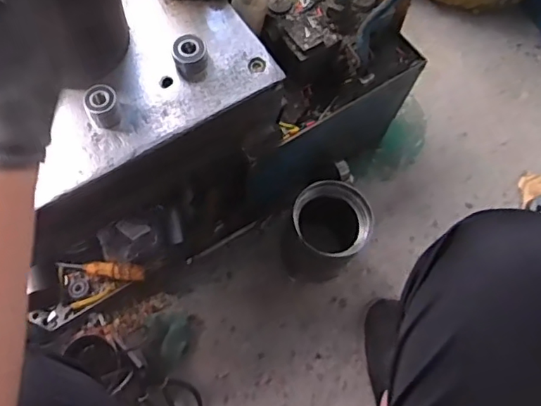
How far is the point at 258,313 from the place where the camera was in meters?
0.943

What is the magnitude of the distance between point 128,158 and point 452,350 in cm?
36.2

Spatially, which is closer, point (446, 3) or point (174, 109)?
point (174, 109)

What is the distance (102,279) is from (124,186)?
0.171 metres

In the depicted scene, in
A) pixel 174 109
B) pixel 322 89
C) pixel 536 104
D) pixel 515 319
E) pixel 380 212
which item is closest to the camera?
pixel 515 319

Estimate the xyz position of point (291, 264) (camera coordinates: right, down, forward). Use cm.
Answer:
(3.3, 10.8, 98.3)

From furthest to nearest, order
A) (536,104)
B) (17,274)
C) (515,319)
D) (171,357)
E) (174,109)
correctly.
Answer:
(536,104)
(171,357)
(174,109)
(515,319)
(17,274)

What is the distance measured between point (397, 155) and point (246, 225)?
33.1cm

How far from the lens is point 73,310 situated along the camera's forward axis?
89.9 cm

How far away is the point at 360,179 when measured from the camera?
3.479 feet

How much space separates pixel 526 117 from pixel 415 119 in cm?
23.2

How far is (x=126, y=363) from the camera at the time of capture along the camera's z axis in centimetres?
81.5

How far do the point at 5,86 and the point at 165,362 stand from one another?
2.209 feet

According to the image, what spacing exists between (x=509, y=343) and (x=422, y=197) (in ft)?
1.850

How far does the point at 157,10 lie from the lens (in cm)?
61.6

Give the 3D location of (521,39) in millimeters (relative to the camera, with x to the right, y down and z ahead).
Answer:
(547, -364, 1232)

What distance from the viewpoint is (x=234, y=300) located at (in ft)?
3.099

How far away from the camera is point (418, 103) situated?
1126mm

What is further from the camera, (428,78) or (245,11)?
(428,78)

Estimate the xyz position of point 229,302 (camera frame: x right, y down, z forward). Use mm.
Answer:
(-75, 172, 943)

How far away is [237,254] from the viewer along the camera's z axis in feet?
3.211

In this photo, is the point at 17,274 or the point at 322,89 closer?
the point at 17,274

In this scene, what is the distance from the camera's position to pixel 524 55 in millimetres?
1209
